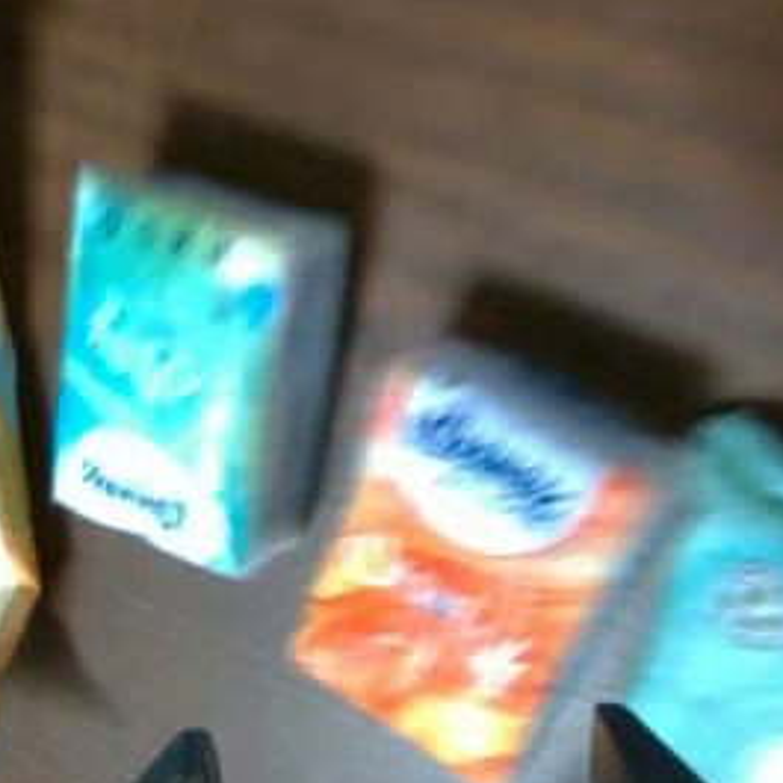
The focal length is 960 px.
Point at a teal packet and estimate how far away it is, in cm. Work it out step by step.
Position in the image: (202, 267)
Endpoints: (63, 361), (328, 391)
Size in pixels = √((328 − 63)² + (391 − 361)²) = 267 px
Real size ≈ 5.4 cm
Distance from the camera = focal length × real size ÷ size in pixels = 960 × 5.4 ÷ 267 = 19.4 cm
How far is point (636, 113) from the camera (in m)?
0.168
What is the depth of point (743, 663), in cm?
16.0
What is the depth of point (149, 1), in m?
0.200
